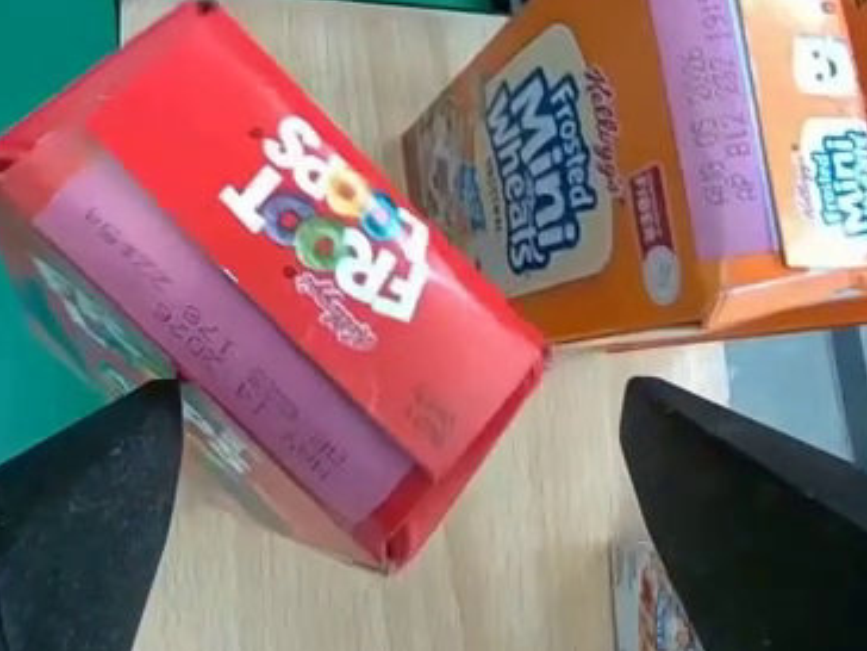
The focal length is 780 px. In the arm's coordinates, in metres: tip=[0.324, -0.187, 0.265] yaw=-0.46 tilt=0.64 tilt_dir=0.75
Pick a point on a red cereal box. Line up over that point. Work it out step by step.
Red cereal box: at (258, 342)
Going straight down, the gripper lands at: (424, 428)
Offset right in the picture ≈ -0.024 m
Offset up in the picture ≈ 0.010 m
Picture right, in the arm's axes = (cos(yaw), sin(yaw)) = (cos(-0.46), sin(-0.46)) = (0.896, -0.444)
Picture up, in the arm's axes = (-sin(yaw), cos(yaw)) = (0.444, 0.896)
Move = offset right * picture right + offset up * picture up = -0.024 * (0.896, -0.444) + 0.010 * (0.444, 0.896) = (-0.017, 0.020) m
Target = tip + move = (0.324, -0.187) + (-0.017, 0.020) = (0.307, -0.167) m
Length of the move = sqrt((-0.017)^2 + 0.020^2) = 0.026 m
Lined up before the move (within 0.02 m)? 0.026 >= 0.02, so no
